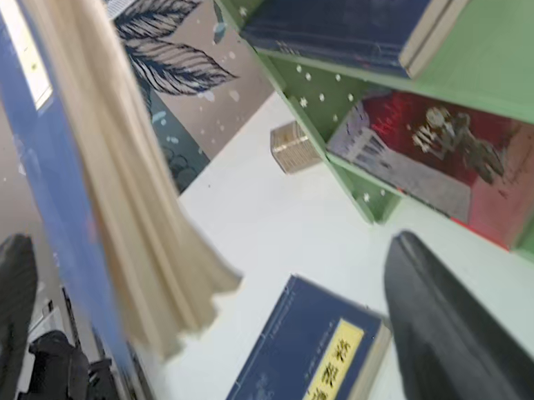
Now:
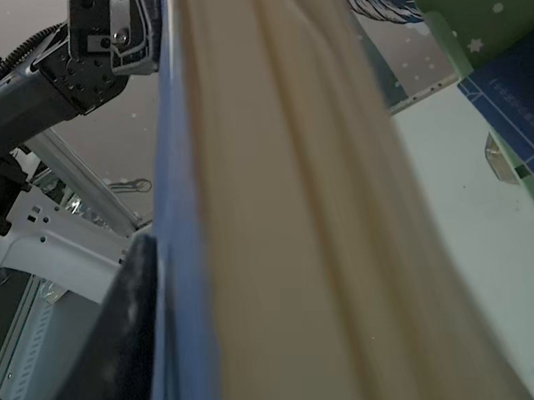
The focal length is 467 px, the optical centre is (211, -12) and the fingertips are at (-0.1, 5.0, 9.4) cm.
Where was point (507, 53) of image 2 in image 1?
[259, 8]
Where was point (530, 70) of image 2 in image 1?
[273, 7]
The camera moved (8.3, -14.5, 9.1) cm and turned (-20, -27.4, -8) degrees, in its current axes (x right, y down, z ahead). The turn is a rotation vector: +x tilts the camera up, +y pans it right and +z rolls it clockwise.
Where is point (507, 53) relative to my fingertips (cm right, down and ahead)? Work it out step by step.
Match in image 1: (259, 8)
Lens distortion: small
Corrected for the turn = (259, 8) rotated by (20, 27.4, 8) degrees = (538, -148)
Parallax in y = -148 - 53 = -201 px
Pixels from centre = -148 - (-12) = -136 px
Depth = (focal length × move down - pixels from centre × move ahead) / parallax = (467 × (-14.5) - (-136) × 9.1) / (-201) = (-6771.5 - (-1237.6)) / (-201) = -5533.9 / (-201) = 27.5 cm
Right of the camera ≈ 17.5 cm
Down from the camera ≈ 3.6 cm
Offset = (right, down, depth) - fingertips = (17.5, 3.6, 27.5) - (-0.1, 5.0, 9.4) = (17.6, -1.4, 18.1) cm
Would the fingertips close on that exact spot? no
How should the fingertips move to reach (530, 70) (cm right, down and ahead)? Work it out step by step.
Match in image 1: (273, 7)
Lens distortion: small
Corrected for the turn = (273, 7) rotated by (20, 27.4, 8) degrees = (559, -148)
Parallax in y = -148 - 70 = -218 px
Pixels from centre = -148 - (-12) = -136 px
Depth = (focal length × move down - pixels from centre × move ahead) / parallax = (467 × (-14.5) - (-136) × 9.1) / (-218) = (-6771.5 - (-1237.6)) / (-218) = -5533.9 / (-218) = 25.4 cm
Right of the camera ≈ 17.4 cm
Down from the camera ≈ 4.2 cm
Offset = (right, down, depth) - fingertips = (17.4, 4.2, 25.4) - (-0.1, 5.0, 9.4) = (17.5, -0.8, 16.0) cm
Would the fingertips close on that exact spot? no
